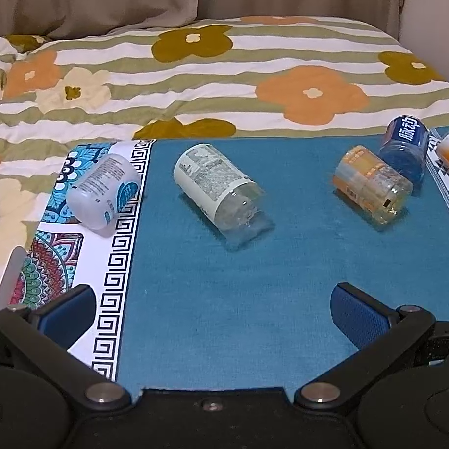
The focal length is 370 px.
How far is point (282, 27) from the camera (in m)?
1.164
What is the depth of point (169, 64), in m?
1.061
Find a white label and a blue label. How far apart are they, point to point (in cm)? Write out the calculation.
White label: at (204, 173), depth: about 38.5 cm
Blue label: at (403, 129), depth: about 41.9 cm
Difference in the image plane: about 26.2 cm
Depth difference = 41.9 - 38.5 = 3.4 cm
Distance = sqrt(difference in the image plane^2 + depth difference^2) = sqrt(26.2^2 + 3.4^2) = 26.4 cm
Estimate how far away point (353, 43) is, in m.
1.117
